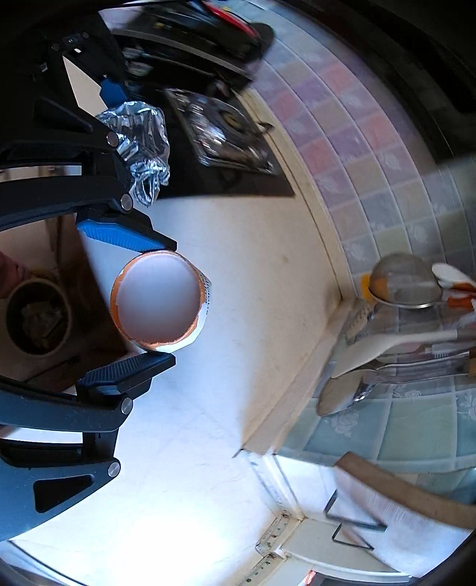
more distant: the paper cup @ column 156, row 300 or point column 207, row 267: Point column 207, row 267
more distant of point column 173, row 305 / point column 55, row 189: Point column 173, row 305
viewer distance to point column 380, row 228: 495 millimetres
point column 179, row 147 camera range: 243 millimetres
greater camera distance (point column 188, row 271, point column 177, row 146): Point column 177, row 146
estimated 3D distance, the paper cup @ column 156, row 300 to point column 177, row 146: 243 millimetres
